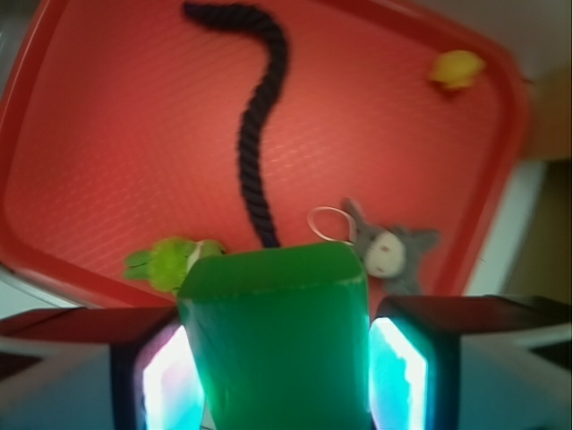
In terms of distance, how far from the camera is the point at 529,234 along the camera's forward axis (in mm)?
245

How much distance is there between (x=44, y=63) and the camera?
0.237 m

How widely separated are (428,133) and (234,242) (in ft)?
0.616

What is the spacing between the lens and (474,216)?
243 millimetres

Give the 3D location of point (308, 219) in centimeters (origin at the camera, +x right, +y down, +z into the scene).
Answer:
(3.0, 0.1, 24.9)

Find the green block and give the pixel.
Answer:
[273,339]

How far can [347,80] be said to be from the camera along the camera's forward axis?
0.787 ft

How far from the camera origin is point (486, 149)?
0.244 meters

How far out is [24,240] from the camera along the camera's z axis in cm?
24.7

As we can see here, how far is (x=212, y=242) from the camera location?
0.743 feet

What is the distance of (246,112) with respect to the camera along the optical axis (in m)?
0.237

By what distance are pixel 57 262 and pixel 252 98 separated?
0.718 ft

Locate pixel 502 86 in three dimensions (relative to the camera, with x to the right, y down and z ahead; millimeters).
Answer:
(201, -116, 237)

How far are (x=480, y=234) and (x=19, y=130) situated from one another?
40.8 cm

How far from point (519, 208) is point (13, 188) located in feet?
1.488
